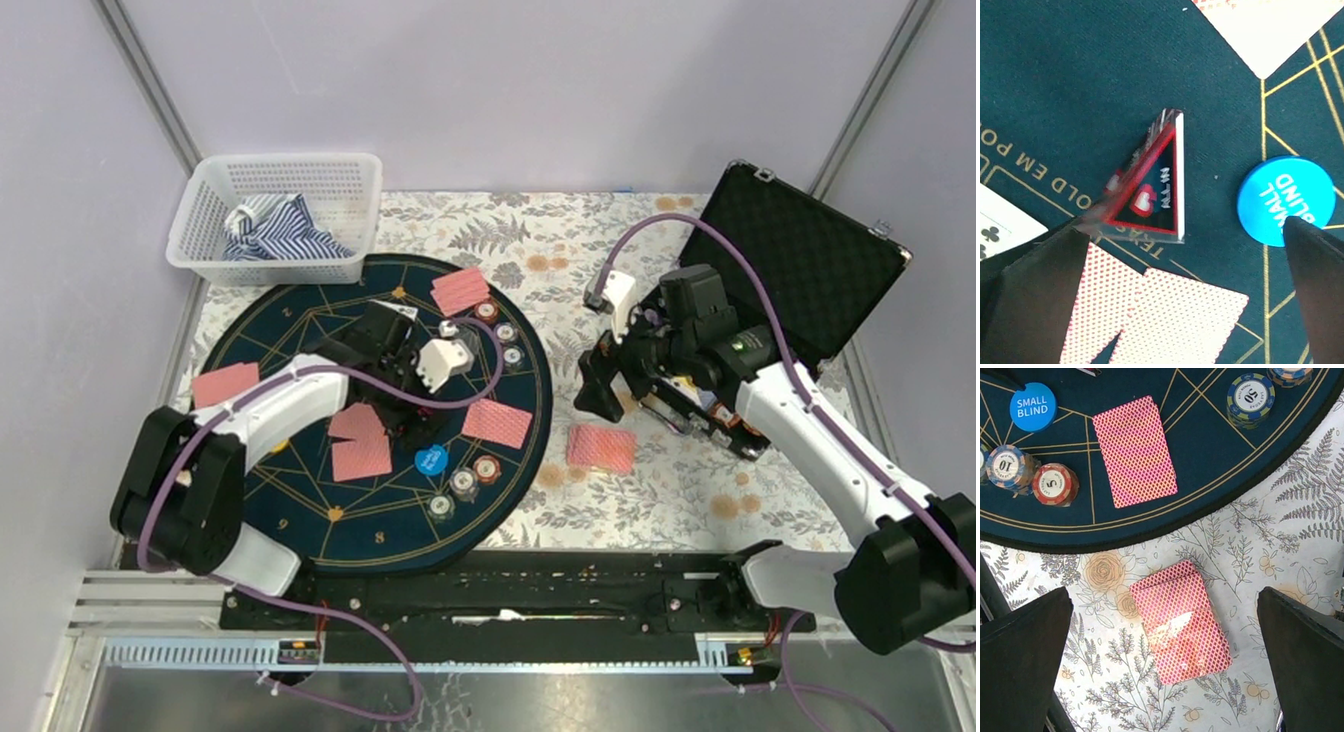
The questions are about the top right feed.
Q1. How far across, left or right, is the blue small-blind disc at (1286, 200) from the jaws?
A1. 1.9 inches right

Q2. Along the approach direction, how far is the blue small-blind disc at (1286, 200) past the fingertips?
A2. 0.8 inches

